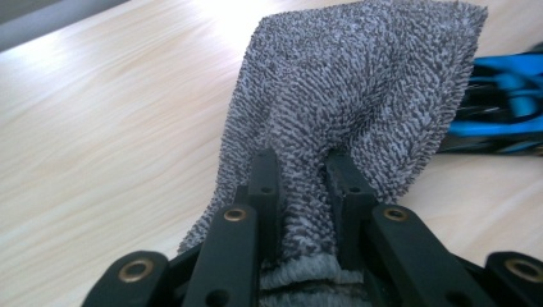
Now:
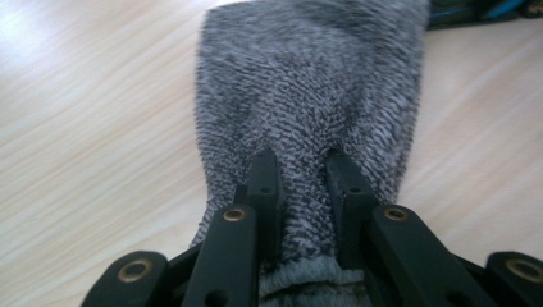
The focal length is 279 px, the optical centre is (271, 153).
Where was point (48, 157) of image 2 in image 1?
[132, 222]
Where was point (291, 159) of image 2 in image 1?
moved
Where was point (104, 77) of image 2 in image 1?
[184, 154]
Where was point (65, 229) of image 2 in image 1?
hidden
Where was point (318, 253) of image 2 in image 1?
moved
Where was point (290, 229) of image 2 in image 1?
moved
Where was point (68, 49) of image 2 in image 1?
[152, 123]
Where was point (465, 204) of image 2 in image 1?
out of view
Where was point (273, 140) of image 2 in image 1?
moved
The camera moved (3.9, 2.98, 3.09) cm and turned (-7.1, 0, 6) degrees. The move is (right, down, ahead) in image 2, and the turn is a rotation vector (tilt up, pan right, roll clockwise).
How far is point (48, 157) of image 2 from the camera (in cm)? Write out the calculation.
Match in image 1: (132, 222)
Lens distortion: small
With the camera's turn undone = (132, 222) rotated by (7.1, 0, -6) degrees = (142, 200)
Parallax in x = 142 - 48 = 94 px
Pixels from centre = 142 - 271 = -129 px
Depth = (focal length * move right - pixels from centre * move ahead) / parallax = (279 * 3.9 - (-129) * 3.09) / 94 = (1088.1 - (-398.61)) / 94 = 1486.71 / 94 = 15.8 cm
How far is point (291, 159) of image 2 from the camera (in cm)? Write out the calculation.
Match in image 1: it moved, so can't triangulate
Depth by eye: about 8.9 cm
